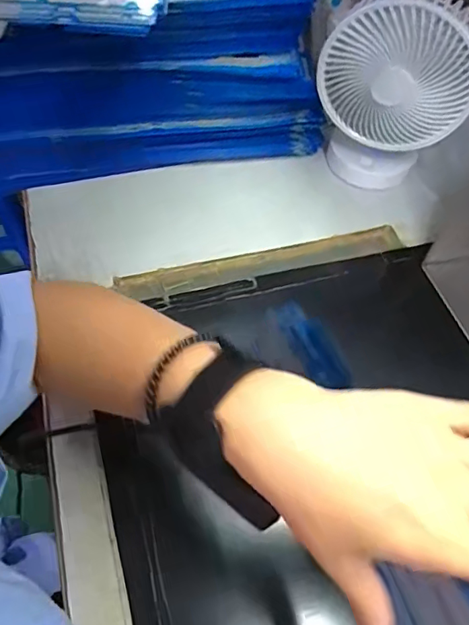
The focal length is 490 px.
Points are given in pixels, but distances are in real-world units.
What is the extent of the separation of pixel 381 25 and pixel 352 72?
4.6 centimetres

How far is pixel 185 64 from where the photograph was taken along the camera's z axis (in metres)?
0.49

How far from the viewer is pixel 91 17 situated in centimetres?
39.6

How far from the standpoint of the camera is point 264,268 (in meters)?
0.50

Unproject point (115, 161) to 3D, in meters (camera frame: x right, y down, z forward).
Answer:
(-0.136, -0.172, 0.543)

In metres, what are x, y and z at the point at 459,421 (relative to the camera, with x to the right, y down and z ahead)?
(0.109, 0.052, 0.250)

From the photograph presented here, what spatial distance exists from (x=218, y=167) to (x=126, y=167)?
10.8 cm

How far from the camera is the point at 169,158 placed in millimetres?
559

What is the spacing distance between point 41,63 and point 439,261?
17.23 inches

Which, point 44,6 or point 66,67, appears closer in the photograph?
point 44,6

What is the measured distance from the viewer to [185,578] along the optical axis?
1.144 feet

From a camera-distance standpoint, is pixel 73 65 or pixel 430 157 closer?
pixel 73 65

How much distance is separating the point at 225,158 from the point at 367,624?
0.47m

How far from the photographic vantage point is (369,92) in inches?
18.41

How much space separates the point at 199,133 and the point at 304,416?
407mm

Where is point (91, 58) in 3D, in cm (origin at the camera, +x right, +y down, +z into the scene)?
(-13.7, -24.1, 45.2)

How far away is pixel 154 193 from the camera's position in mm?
586

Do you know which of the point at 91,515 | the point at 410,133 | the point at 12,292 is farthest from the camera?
the point at 410,133

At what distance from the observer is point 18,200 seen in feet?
1.77

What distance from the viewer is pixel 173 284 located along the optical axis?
0.48 metres

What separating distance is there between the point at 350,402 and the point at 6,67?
1.424 ft

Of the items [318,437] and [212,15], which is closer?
[318,437]

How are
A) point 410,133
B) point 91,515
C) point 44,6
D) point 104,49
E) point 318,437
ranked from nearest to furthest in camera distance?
point 318,437, point 91,515, point 44,6, point 104,49, point 410,133
